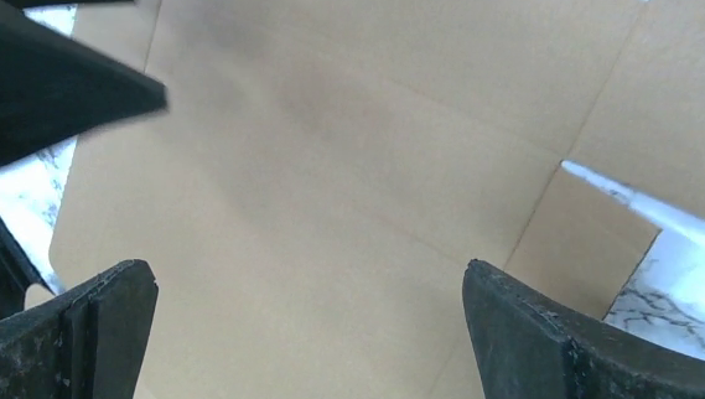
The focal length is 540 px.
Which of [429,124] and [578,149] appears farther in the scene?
[429,124]

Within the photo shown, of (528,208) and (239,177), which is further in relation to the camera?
(239,177)

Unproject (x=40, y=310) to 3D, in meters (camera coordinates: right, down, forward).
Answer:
(-0.061, 0.022, 0.101)

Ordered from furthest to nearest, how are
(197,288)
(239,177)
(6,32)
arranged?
(197,288)
(239,177)
(6,32)

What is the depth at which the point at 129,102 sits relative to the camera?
21.1cm

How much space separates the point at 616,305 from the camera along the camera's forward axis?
0.201 metres

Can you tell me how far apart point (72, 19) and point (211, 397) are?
0.948ft

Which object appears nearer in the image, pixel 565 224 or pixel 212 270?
pixel 565 224

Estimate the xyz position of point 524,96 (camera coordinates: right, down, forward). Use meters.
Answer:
(0.067, -0.041, 0.214)

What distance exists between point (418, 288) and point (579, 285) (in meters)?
0.068

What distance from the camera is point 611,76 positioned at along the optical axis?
19.8 centimetres

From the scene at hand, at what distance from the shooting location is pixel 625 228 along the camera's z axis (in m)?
0.198

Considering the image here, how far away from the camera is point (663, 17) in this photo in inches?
7.41

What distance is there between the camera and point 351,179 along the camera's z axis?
0.854 feet

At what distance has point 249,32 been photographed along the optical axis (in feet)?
0.954

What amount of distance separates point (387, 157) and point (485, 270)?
0.123 metres

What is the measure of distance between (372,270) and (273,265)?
6.3 centimetres

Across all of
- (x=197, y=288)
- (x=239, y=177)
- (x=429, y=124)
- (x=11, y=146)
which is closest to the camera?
(x=11, y=146)

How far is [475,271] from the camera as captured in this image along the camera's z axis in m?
0.139

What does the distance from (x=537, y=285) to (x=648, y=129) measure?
7.0 centimetres

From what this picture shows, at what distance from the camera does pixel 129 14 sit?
1.143 feet

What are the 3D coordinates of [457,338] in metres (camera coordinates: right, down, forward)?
(0.045, 0.060, 0.235)

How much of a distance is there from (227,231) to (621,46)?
0.707 feet
